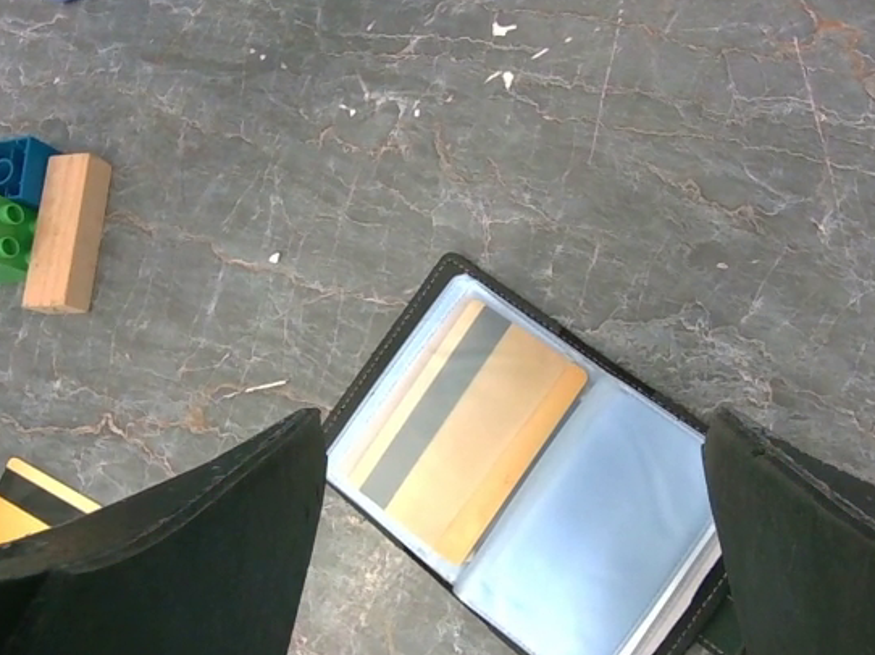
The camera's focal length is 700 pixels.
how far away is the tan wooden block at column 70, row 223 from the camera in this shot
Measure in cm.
32.0 centimeters.
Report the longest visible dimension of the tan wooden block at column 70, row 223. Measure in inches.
3.0 inches.
